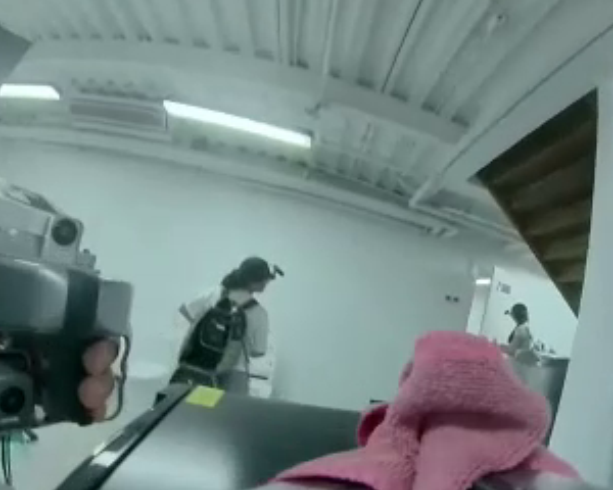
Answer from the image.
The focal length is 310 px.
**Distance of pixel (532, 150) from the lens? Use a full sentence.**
Seen from the camera, pixel (532, 150) lies at a depth of 1.76 m.

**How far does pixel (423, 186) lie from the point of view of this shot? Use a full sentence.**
Pixel (423, 186) sits 2.76 m from the camera.

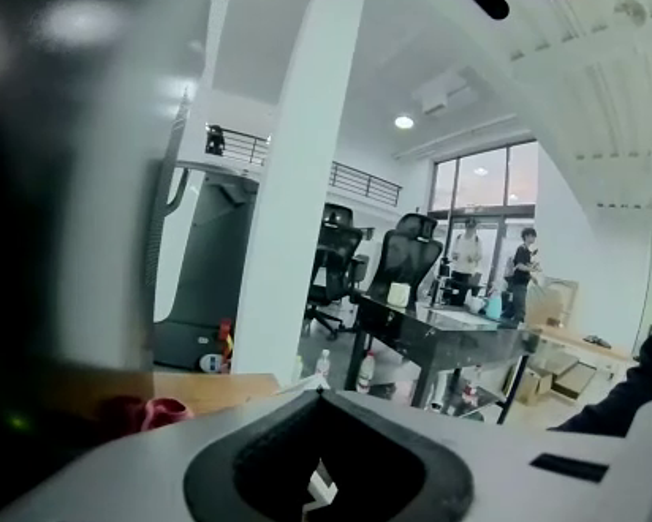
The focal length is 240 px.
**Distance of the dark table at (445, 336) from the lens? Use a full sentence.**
Seen from the camera, the dark table at (445, 336) lies at a depth of 0.73 m.

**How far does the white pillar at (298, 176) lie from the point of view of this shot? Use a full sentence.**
The white pillar at (298, 176) sits 0.79 m from the camera.

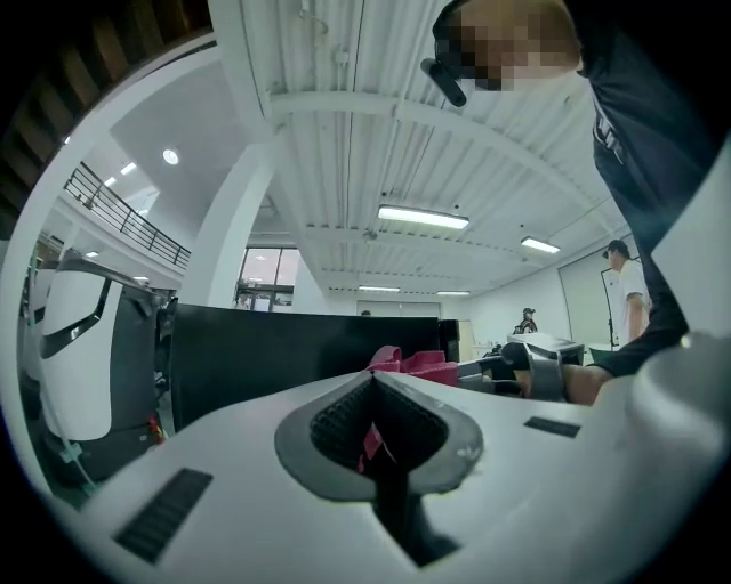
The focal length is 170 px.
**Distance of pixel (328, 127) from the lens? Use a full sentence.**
Seen from the camera, pixel (328, 127) lies at a depth of 1.25 m.

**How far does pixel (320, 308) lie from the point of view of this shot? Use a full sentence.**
Pixel (320, 308) sits 5.93 m from the camera.

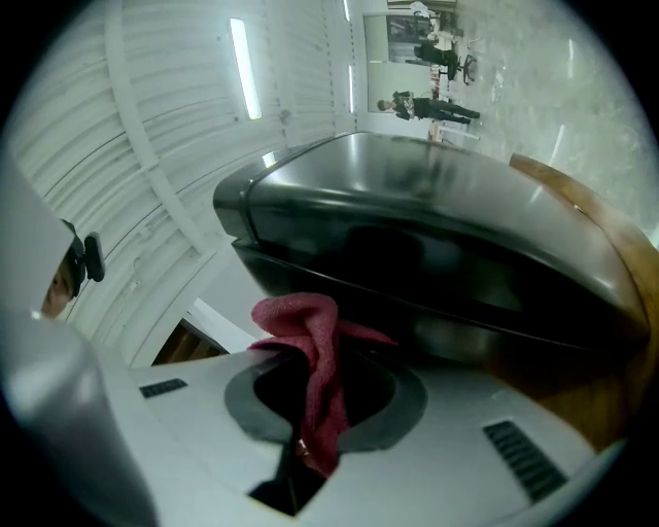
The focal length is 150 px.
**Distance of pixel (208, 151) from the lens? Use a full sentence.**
Seen from the camera, pixel (208, 151) lies at a depth of 1.18 m.

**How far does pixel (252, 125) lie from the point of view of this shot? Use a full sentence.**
Pixel (252, 125) sits 1.44 m from the camera.

